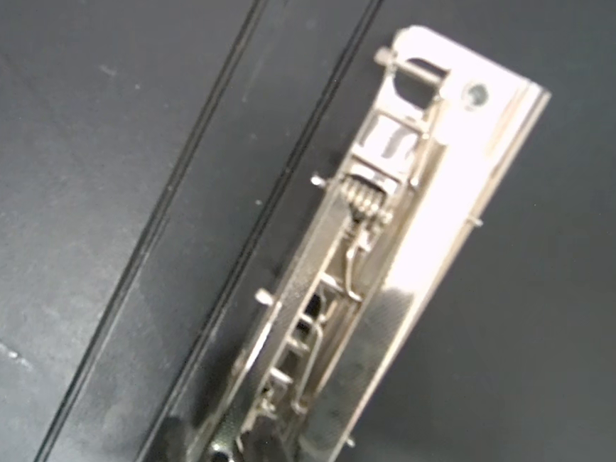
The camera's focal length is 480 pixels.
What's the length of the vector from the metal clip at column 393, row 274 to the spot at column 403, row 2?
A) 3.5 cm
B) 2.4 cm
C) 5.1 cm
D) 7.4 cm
C

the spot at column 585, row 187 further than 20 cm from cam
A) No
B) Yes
A

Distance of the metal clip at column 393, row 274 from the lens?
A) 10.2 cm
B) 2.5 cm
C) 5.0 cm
A

